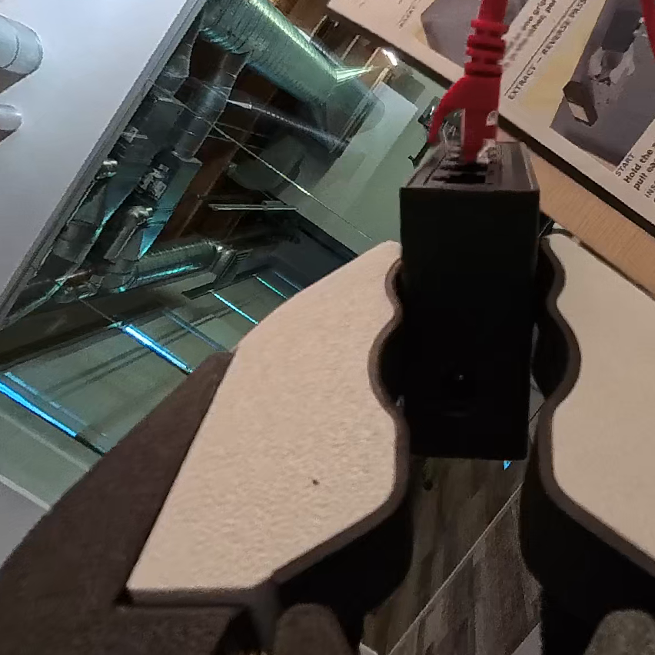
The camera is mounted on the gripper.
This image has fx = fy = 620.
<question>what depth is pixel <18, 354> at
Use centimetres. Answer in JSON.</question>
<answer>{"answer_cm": 476.6}</answer>
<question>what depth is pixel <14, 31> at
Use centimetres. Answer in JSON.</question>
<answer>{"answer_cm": 269.5}</answer>
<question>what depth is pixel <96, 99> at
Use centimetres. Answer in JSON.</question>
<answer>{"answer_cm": 284.4}</answer>
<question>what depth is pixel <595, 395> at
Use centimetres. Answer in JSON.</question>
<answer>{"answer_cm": 8.1}</answer>
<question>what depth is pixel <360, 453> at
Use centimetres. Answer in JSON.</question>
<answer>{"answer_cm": 7.9}</answer>
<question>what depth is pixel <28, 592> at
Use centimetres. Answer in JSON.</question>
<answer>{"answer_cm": 7.3}</answer>
